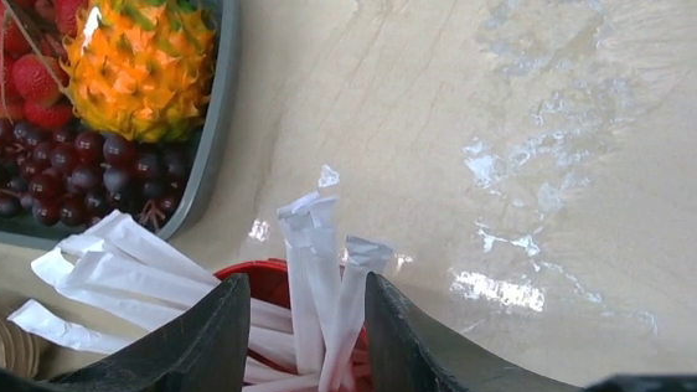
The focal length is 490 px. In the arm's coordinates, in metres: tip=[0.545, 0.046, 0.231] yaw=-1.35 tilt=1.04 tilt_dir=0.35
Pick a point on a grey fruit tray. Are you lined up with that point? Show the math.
Grey fruit tray: pixel (22, 231)
Going straight down, the gripper lands at: (323, 287)
Gap right in the image ≈ -0.258 m
Gap up in the image ≈ 0.046 m
Image right, in the arm's axes = (cos(yaw), sin(yaw)) = (cos(-1.35), sin(-1.35)) = (0.219, -0.976)
Image up, in the arm's axes = (-sin(yaw), cos(yaw)) = (0.976, 0.219)
Move = gap right · image right + gap up · image up = -0.258 · (0.219, -0.976) + 0.046 · (0.976, 0.219) = (-0.012, 0.262) m
New position = tip + move = (0.545, 0.046) + (-0.012, 0.262) = (0.533, 0.308) m
Distance to move = √((-0.012)² + 0.262²) = 0.262 m
Lined up (within 0.02 m)? 0.262 ≥ 0.02, so no
